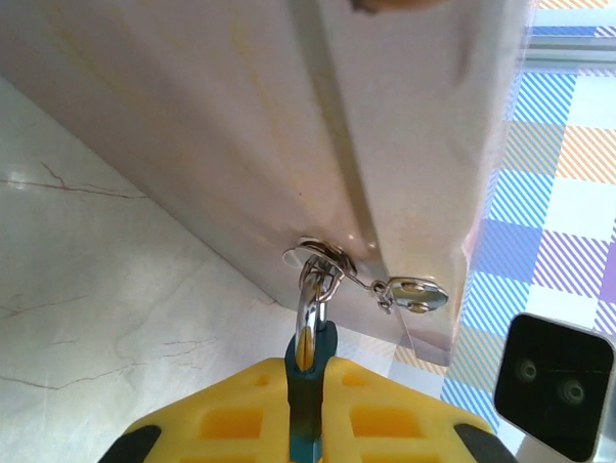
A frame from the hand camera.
Question: I need to know: is the spot at [469, 419] nearer the camera than the spot at [34, 436] is? Format: JSON
Answer: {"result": true}

Question: What's the range from the camera to the spot at [205, 417], in inches? Format: JSON
Answer: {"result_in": 2.6}

Question: Quick one: depth of the spot at [260, 237], in inches? Format: JSON
Answer: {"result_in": 4.3}

Question: Report the depth value at the spot at [249, 296]. Use inches. Format: JSON
Answer: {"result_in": 6.9}

Question: Let me know the depth of the spot at [350, 378]. Use inches. Format: JSON
Answer: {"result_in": 3.2}

Question: Estimate the distance between the camera and the spot at [41, 349]. Use inches. Format: JSON
Answer: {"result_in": 3.7}

